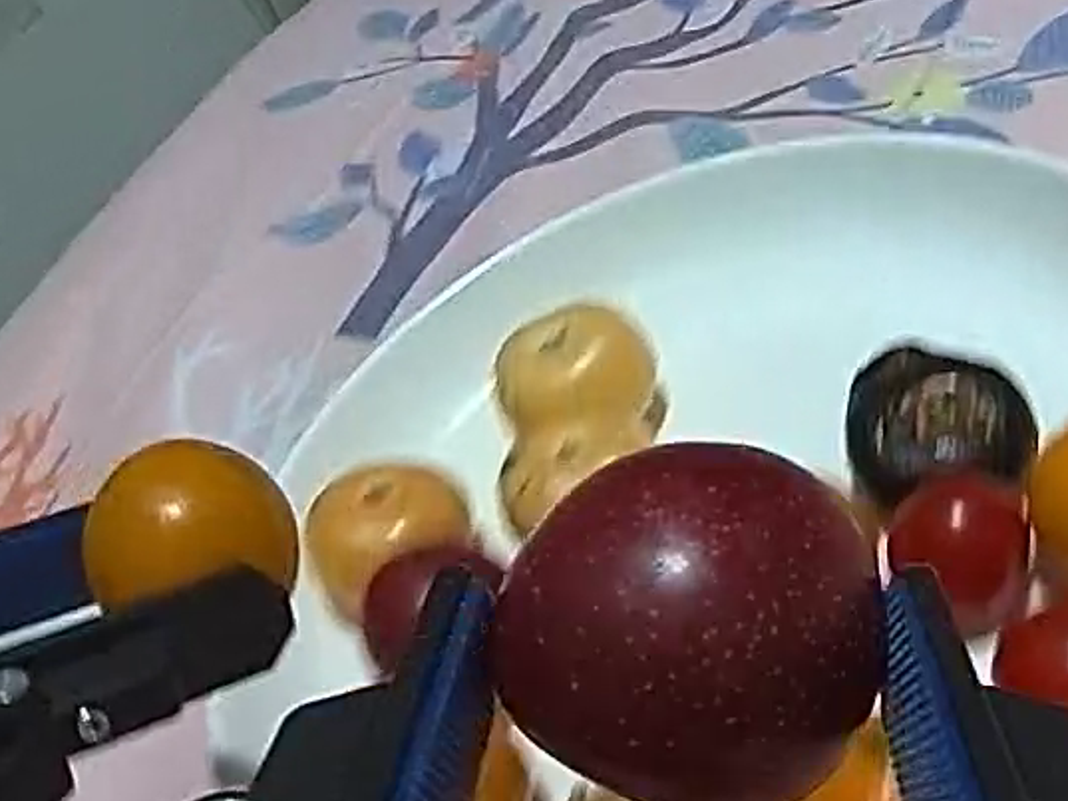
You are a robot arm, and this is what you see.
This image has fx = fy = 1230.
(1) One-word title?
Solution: Fruit
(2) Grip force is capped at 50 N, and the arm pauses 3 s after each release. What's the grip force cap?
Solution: 50 N
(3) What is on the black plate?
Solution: The plate is actually white, and it holds several round, fruit-like items.
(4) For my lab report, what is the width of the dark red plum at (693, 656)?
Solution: 3.6 centimeters.
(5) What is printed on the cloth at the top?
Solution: It's a tree with leafy branches.
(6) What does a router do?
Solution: Forwards data between networks
